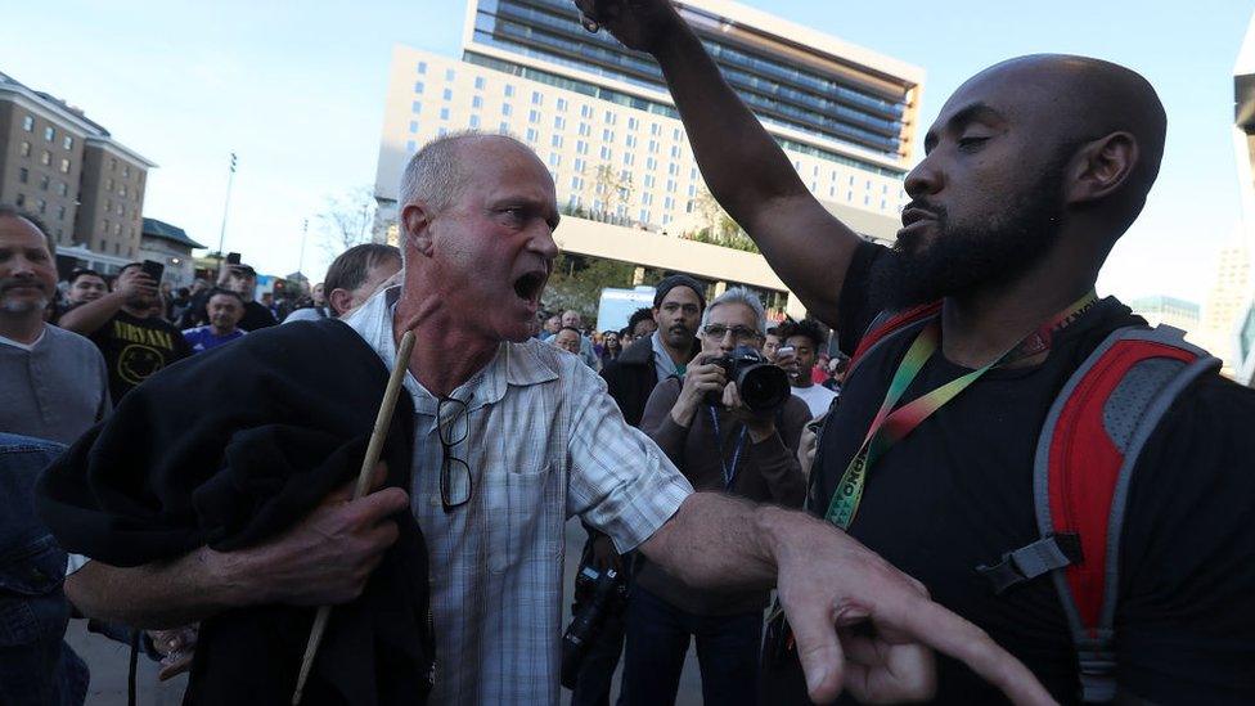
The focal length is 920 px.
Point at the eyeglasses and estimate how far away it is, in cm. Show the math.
Location: (450, 463)
Opposite edges: (451, 398), (454, 508)
Size in pixels = sqrt((454 - 451)^2 + (508 - 398)^2) = 110 px
Real size ≈ 11.3 cm
Depth = focal length * real size / size in pixels = 920 * 11.3 / 110 = 94.5 cm
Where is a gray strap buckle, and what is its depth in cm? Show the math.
Location: (1031, 561)
Opposite edges: (986, 578), (1079, 543)
Size in pixels = sqrt((1079 - 986)^2 + (578 - 543)^2) = 99 px
Real size ≈ 7.8 cm
Depth = focal length * real size / size in pixels = 920 * 7.8 / 99 = 72.5 cm
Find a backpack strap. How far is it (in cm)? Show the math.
Location: (1101, 479)
Opposite edges: (1083, 700), (1134, 327)
Size in pixels = sqrt((1134 - 1083)^2 + (700 - 327)^2) = 376 px
Real size ≈ 29.4 cm
Depth = focal length * real size / size in pixels = 920 * 29.4 / 376 = 71.9 cm
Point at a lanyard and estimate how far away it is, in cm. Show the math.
Location: (927, 401)
Opposite edges: (824, 515), (1092, 291)
Size in pixels = sqrt((1092 - 824)^2 + (515 - 291)^2) = 349 px
Real size ≈ 32.8 cm
Depth = focal length * real size / size in pixels = 920 * 32.8 / 349 = 86.5 cm
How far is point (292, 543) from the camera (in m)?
0.75
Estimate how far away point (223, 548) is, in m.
0.74
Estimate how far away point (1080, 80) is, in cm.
84.7
